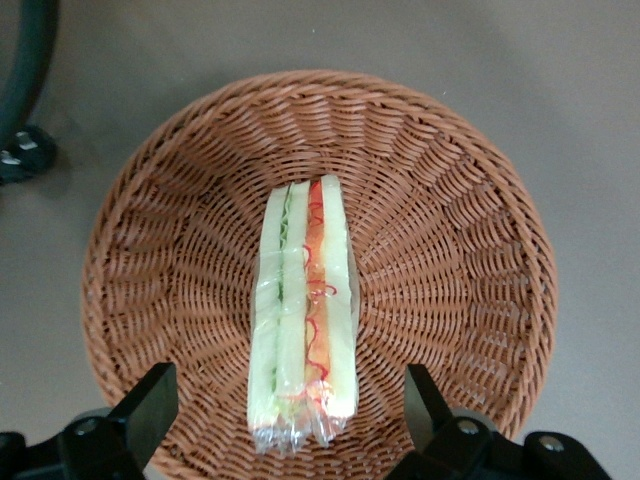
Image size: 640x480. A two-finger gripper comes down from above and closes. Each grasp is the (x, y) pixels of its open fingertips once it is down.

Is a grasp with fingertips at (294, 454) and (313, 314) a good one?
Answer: No

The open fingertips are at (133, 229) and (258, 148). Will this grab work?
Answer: No

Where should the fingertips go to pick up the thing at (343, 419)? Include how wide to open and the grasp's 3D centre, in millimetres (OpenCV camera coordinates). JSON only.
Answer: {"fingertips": [[239, 357], [367, 360]], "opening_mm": 64, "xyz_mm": [-10, 56, 192]}

